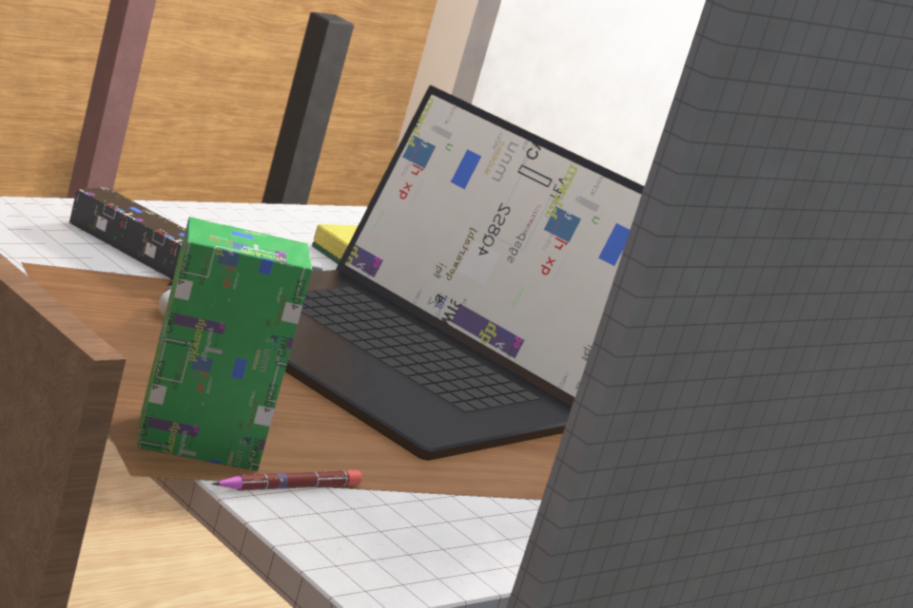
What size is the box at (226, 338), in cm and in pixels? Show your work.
True size ≈ 18.2 cm
Edges: (197, 459), (253, 231)
Size in the image = √((253 − 197)² + (459 − 231)²) = 235 px
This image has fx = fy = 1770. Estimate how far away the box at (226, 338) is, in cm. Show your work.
Distance = focal length × true size ÷ size in the image = 1770 × 18.2 ÷ 235 = 137.1 cm
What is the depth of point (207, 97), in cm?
491.2
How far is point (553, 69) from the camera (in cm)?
322.5
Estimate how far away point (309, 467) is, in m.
1.42
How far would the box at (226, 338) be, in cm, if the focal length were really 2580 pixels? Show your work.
Distance = focal length × true size ÷ size in the image = 2580 × 18.2 ÷ 235 = 199.8 cm
